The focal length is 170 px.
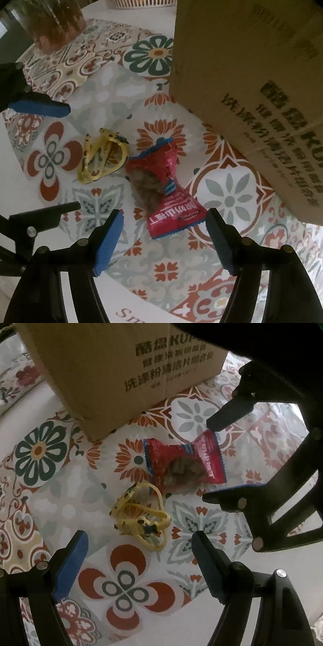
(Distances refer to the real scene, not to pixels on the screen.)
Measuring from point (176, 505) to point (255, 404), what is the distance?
21.0 centimetres

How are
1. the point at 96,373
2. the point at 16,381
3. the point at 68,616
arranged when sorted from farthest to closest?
the point at 16,381
the point at 68,616
the point at 96,373

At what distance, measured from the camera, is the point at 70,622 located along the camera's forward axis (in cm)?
11.6

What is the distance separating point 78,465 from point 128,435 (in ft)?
0.217

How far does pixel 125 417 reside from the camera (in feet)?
0.558

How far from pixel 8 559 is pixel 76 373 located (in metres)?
0.227

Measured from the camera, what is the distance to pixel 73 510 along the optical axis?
15.3 cm

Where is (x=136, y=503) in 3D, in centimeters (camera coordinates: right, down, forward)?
(-2.2, 1.7, 14.4)

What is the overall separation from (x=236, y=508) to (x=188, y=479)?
0.062 meters

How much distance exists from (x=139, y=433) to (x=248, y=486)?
13.2cm

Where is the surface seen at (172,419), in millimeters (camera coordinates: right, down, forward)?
(14, -78, 188)

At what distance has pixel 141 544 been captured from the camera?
0.491 ft

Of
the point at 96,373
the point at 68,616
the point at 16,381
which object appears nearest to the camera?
the point at 96,373

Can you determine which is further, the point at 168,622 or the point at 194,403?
the point at 194,403

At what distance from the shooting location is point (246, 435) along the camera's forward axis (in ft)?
0.630

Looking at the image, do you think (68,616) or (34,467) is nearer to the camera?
(68,616)

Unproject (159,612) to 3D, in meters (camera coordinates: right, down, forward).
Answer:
(0.003, 0.129, 0.131)

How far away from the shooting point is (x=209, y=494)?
0.126 metres

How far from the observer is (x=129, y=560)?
0.144 meters

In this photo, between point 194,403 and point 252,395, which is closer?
point 252,395

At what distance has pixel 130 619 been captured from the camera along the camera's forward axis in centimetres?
12.6

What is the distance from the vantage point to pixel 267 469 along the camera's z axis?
0.181 meters

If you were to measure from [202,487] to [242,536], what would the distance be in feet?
0.228
